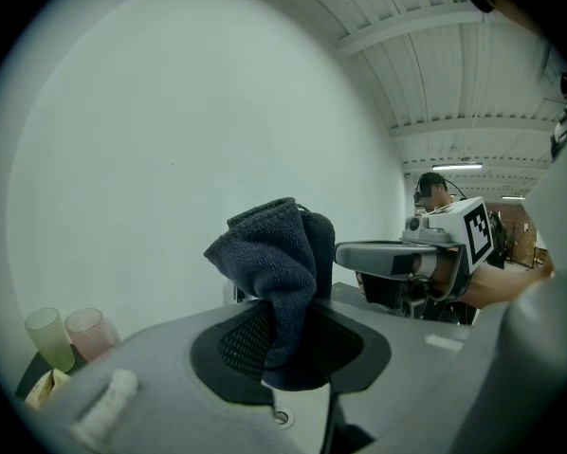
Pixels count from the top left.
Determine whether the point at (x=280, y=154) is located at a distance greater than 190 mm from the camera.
yep
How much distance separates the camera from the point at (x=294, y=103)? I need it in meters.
Estimated at 0.442 m.
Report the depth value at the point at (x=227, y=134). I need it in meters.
Maybe 0.298 m.
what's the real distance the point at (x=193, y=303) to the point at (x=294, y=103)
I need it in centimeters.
Somewhere around 69.6 cm.
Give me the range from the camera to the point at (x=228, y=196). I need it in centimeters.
The point at (x=228, y=196) sits about 31.2 cm away.
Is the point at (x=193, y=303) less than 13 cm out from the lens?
nope
